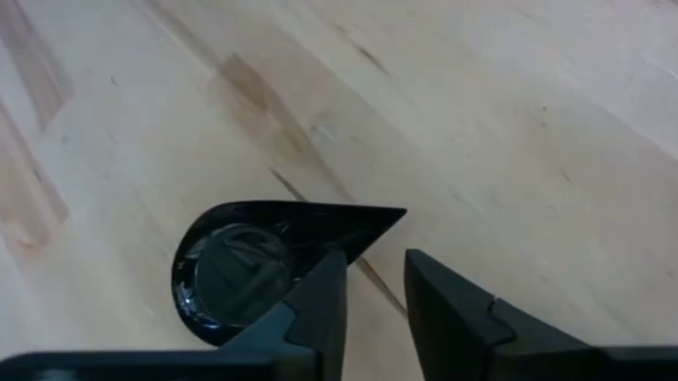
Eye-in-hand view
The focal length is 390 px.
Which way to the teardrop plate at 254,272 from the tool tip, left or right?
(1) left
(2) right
(1) left
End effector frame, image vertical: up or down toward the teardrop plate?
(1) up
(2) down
(2) down
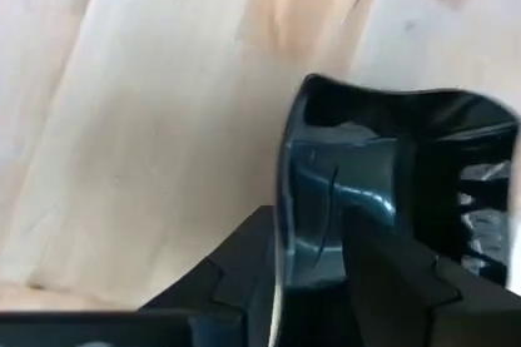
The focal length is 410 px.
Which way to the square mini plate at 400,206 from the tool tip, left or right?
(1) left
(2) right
(2) right
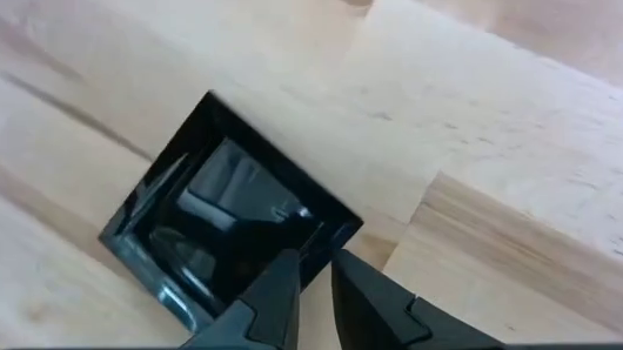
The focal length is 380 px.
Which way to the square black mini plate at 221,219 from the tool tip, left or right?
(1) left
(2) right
(1) left
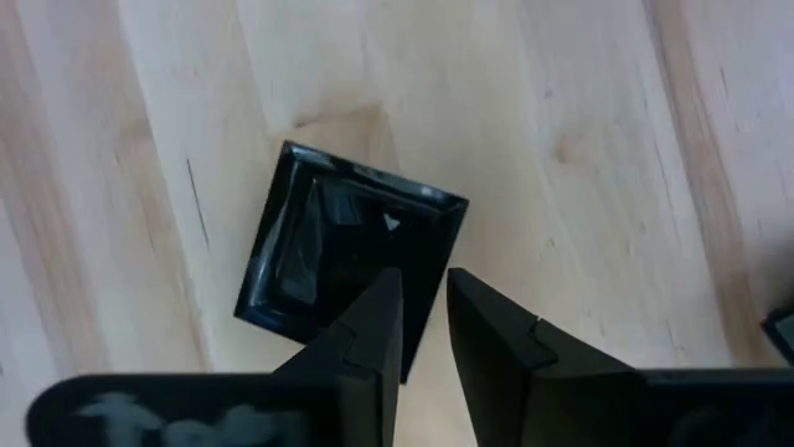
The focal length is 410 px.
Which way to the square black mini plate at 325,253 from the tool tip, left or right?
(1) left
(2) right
(1) left
